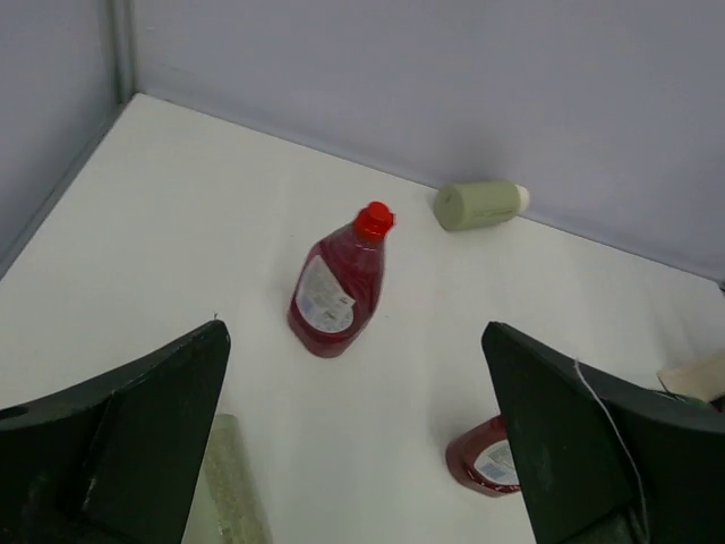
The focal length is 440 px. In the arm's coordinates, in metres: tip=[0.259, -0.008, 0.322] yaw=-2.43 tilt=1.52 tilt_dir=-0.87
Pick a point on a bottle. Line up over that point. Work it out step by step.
Bottle: pixel (333, 305)
Where the gripper would land: (255, 489)
Error right in the picture ≈ 0.045 m
Error up in the picture ≈ 0.161 m
Picture right, in the arm's axes = (cos(yaw), sin(yaw)) = (cos(-2.43), sin(-2.43)) = (-0.757, -0.653)
Picture up, in the arm's axes = (-sin(yaw), cos(yaw)) = (0.653, -0.757)
Move = error right × picture right + error up × picture up = 0.045 × (-0.757, -0.653) + 0.161 × (0.653, -0.757) = (0.071, -0.151) m
Target = tip + move = (0.259, -0.008) + (0.071, -0.151) = (0.330, -0.159) m
Distance to move = √(0.071² + (-0.151)²) = 0.167 m
Lined up already (within 0.02 m)? 0.167 ≥ 0.02, so no
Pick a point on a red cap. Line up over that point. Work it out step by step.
Red cap: pixel (376, 220)
Where the gripper would land: (255, 489)
Error right in the picture ≈ 0.050 m
Error up in the picture ≈ 0.177 m
Picture right, in the arm's axes = (cos(yaw), sin(yaw)) = (cos(-2.43), sin(-2.43)) = (-0.757, -0.653)
Picture up, in the arm's axes = (-sin(yaw), cos(yaw)) = (0.653, -0.757)
Move = error right × picture right + error up × picture up = 0.050 × (-0.757, -0.653) + 0.177 × (0.653, -0.757) = (0.078, -0.167) m
Target = tip + move = (0.259, -0.008) + (0.078, -0.167) = (0.337, -0.175) m
Distance to move = √(0.078² + (-0.167)²) = 0.184 m
Lined up already (within 0.02 m)? 0.184 ≥ 0.02, so no
